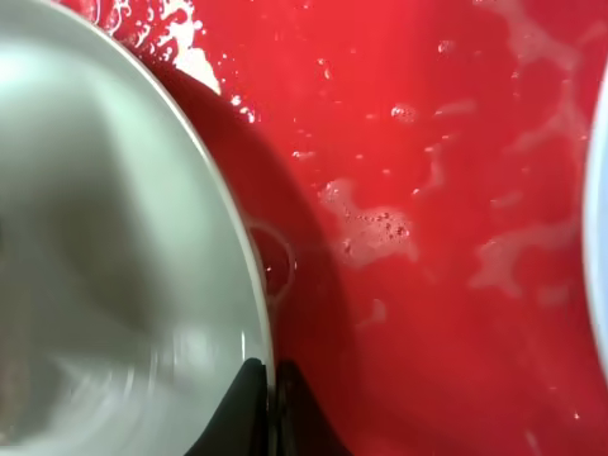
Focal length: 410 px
range to pixel (145, 134):
9.9 cm
pixel (378, 326) z distance from camera:
9.6 cm
distance pixel (314, 74) to pixel (531, 146):
4.8 cm
